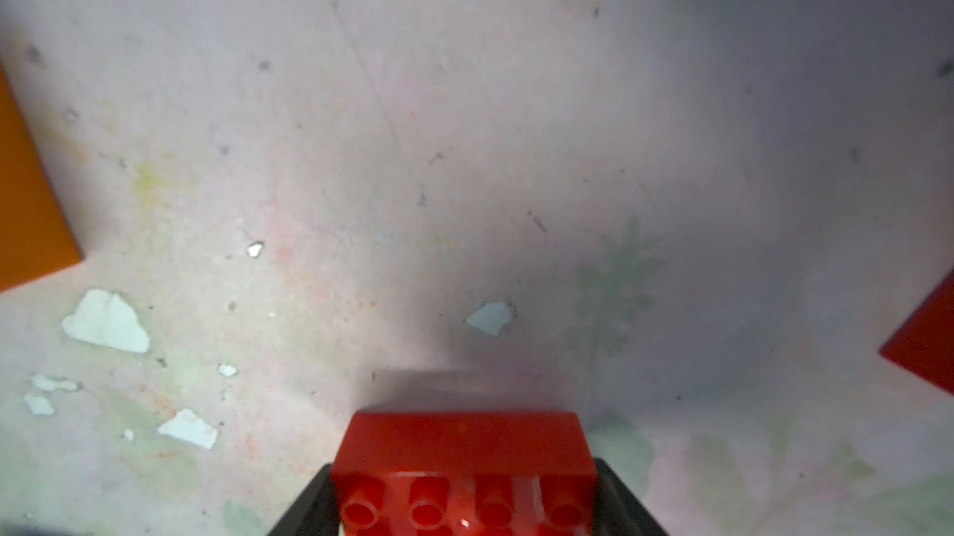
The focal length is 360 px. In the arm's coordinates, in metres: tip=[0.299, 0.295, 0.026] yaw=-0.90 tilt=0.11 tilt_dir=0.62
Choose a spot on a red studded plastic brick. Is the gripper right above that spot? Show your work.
Red studded plastic brick: pixel (454, 486)
Spot straight below the gripper: (455, 476)
Gap right in the picture ≈ -0.001 m
Gap up in the picture ≈ 0.006 m (measured in the arm's xy plane; from this camera angle, the point appears below the landing spot)
Picture right, in the arm's axes = (cos(yaw), sin(yaw)) = (cos(-0.90), sin(-0.90)) = (0.622, -0.783)
Picture up, in the arm's axes = (-sin(yaw), cos(yaw)) = (0.783, 0.622)
Move = gap right × picture right + gap up × picture up = -0.001 × (0.622, -0.783) + 0.006 × (0.783, 0.622) = (0.004, 0.005) m
New position = tip + move = (0.299, 0.295) + (0.004, 0.005) = (0.303, 0.300) m
Length of the move = √(0.004² + 0.005²) = 0.006 m
Lined up (within 0.02 m)? 0.006 < 0.02, so yes
